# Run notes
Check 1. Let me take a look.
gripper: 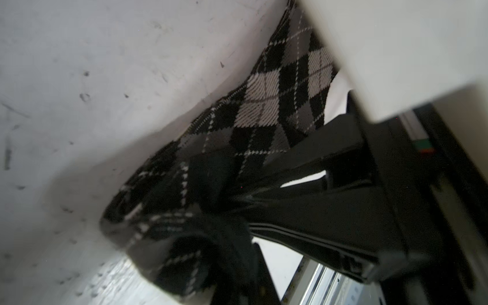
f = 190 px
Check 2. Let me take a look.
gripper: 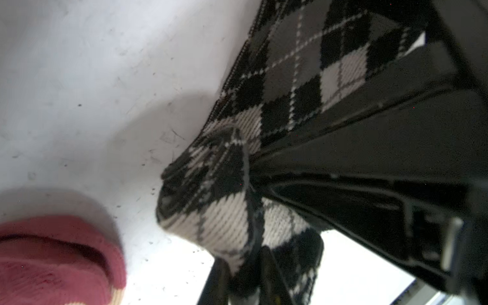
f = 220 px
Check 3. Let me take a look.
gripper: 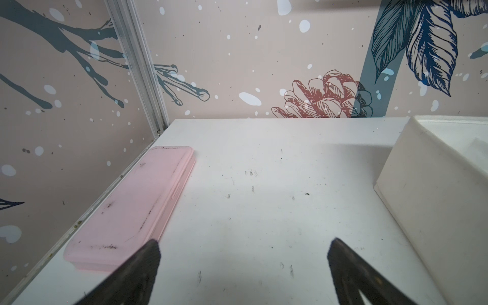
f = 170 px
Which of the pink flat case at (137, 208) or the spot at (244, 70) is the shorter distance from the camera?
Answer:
the pink flat case at (137, 208)
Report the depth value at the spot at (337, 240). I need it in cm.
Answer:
9 cm
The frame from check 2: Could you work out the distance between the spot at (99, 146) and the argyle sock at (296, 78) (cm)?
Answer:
11 cm
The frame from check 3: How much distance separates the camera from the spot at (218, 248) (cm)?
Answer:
21 cm
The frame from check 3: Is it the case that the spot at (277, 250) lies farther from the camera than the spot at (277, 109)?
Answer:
no
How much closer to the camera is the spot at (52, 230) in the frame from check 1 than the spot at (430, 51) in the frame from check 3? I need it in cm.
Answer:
31 cm
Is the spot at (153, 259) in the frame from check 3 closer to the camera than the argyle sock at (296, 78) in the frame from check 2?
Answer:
yes
